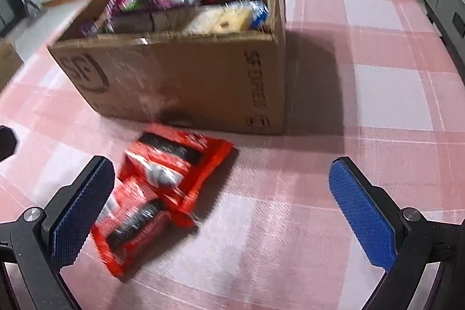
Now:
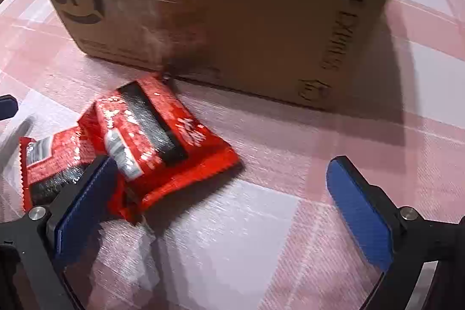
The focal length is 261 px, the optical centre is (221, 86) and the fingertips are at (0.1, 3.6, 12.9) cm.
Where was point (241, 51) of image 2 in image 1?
[201, 103]
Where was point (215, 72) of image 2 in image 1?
[190, 119]
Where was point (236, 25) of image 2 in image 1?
[193, 88]
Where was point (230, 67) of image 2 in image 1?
[198, 114]
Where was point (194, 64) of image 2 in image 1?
[175, 115]
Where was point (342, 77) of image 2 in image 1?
[271, 109]
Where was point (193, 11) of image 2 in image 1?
[165, 82]
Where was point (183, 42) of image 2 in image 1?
[164, 102]
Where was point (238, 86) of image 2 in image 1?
[208, 126]
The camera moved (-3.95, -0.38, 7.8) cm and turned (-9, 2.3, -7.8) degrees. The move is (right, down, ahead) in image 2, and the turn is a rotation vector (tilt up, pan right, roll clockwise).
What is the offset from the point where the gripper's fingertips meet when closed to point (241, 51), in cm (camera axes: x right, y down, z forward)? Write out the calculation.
Match in image 1: (201, 103)
Lens distortion: small
Without the rotation = (201, 103) rotated by (9, -2.3, 7.8) degrees = (191, 58)
Parallax in x = 191 - 241 = -50 px
Pixels from centre = 191 - 221 = -30 px
Depth = (focal length * move right - pixels from centre * move ahead) / parallax = (261 * (-3.95) - (-30) * 7.8) / (-50) = (-1030.95 - (-234)) / (-50) = -796.95 / (-50) = 15.9 cm
Right of the camera = (x - centre x) * depth / focal length = (241 - 221) * 15.9 / 261 = 1.2 cm
Down from the camera = (y - centre y) * depth / focal length = (51 - 86) * 15.9 / 261 = -2.1 cm
Offset = (right, down, depth) - fingertips = (1.2, -2.1, 15.9) - (0.1, 3.6, 12.9) = (1.1, -5.7, 3.0) cm
Between the fingers? no
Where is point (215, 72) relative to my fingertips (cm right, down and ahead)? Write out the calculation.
Match in image 1: (190, 119)
Lens distortion: small
Without the rotation = (190, 119) rotated by (9, -2.3, 7.8) degrees = (178, 73)
Parallax in x = 178 - 215 = -37 px
Pixels from centre = 178 - 221 = -43 px
Depth = (focal length * move right - pixels from centre * move ahead) / parallax = (261 * (-3.95) - (-43) * 7.8) / (-37) = (-1030.95 - (-335.4)) / (-37) = -695.55 / (-37) = 18.8 cm
Right of the camera = (x - centre x) * depth / focal length = (215 - 221) * 18.8 / 261 = -0.4 cm
Down from the camera = (y - centre y) * depth / focal length = (72 - 86) * 18.8 / 261 = -1.0 cm
Offset = (right, down, depth) - fingertips = (-0.4, -1.0, 18.8) - (0.1, 3.6, 12.9) = (-0.5, -4.6, 5.9) cm
Between the fingers? no
